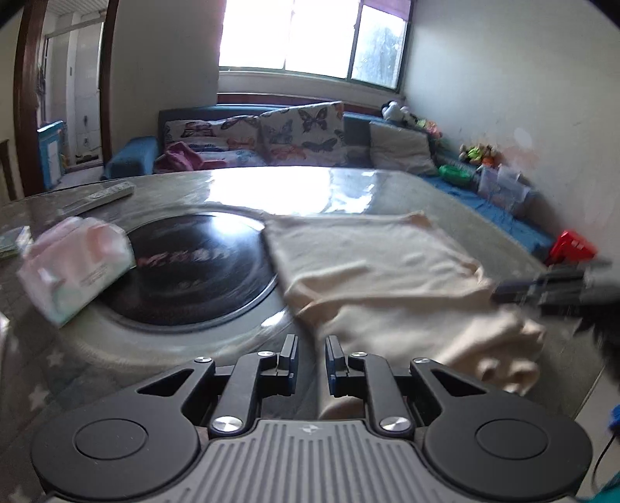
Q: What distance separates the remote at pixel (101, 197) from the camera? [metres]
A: It's about 0.394 m away.
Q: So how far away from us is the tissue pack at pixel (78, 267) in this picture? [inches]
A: 8.2 in, roughly.
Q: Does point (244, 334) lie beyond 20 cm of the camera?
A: Yes.
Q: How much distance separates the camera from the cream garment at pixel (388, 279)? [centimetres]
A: It's 32.2 cm away.
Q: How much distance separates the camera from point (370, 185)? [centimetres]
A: 61.8 cm, roughly.
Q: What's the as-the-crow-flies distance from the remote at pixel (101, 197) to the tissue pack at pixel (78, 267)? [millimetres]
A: Around 268 mm, point to point.
